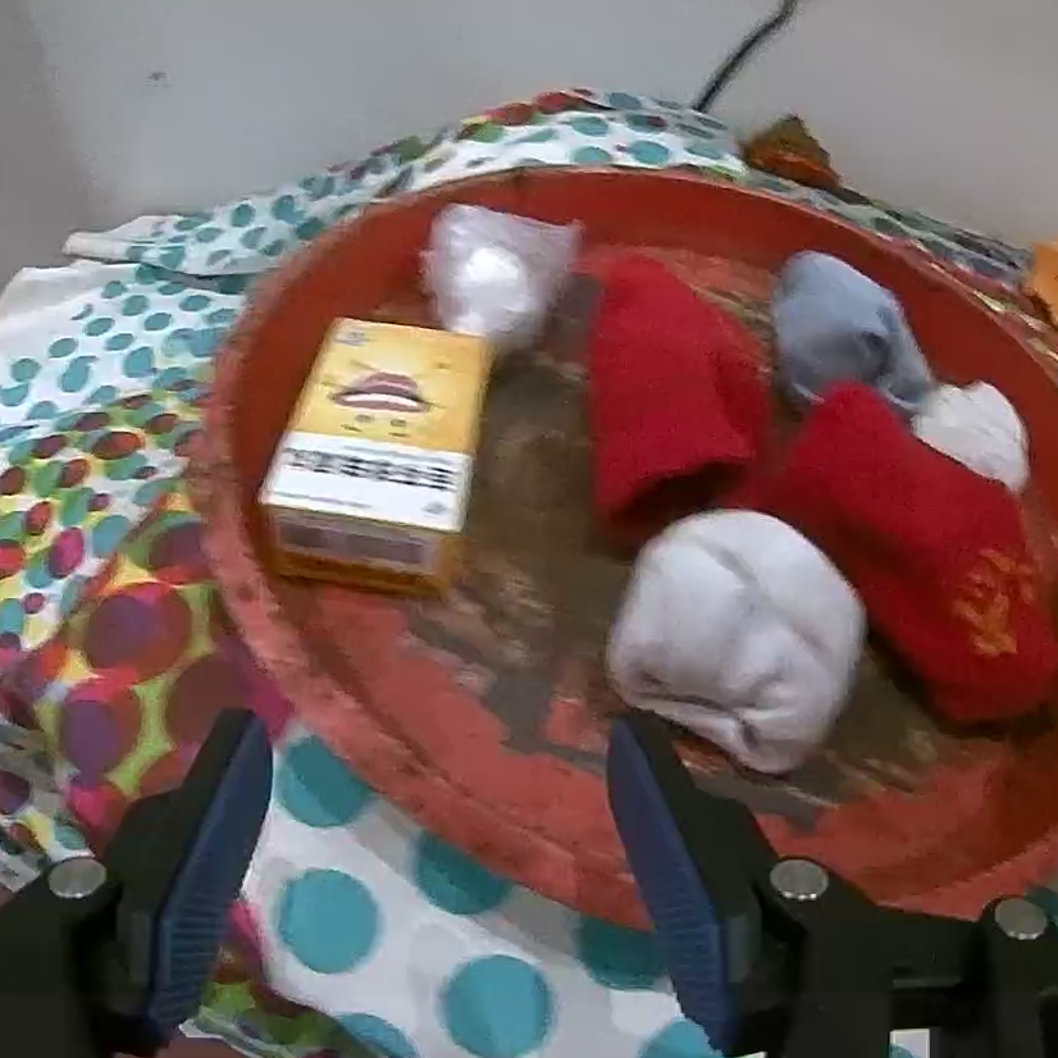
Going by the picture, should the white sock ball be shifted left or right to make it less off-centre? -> Left
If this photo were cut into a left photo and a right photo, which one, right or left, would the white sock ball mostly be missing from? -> Left
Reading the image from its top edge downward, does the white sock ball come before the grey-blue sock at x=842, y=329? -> No
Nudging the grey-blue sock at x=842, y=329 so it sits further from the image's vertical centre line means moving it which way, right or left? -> Right
